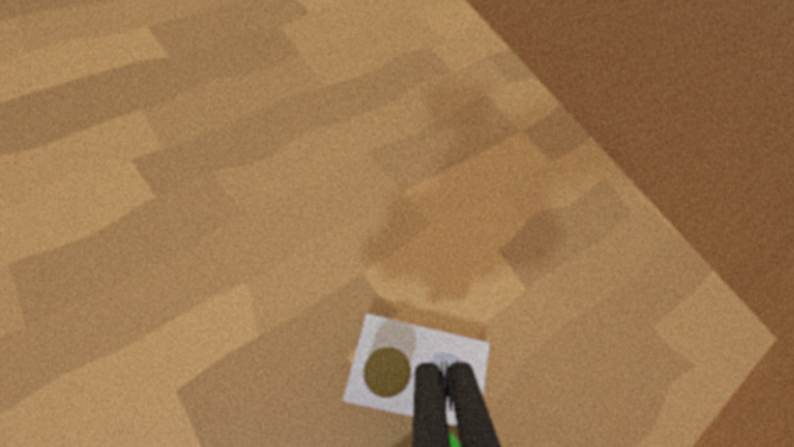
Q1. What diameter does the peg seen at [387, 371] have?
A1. around 2.5 cm

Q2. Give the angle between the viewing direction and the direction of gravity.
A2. around 25°

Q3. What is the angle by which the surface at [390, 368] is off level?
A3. around 0°

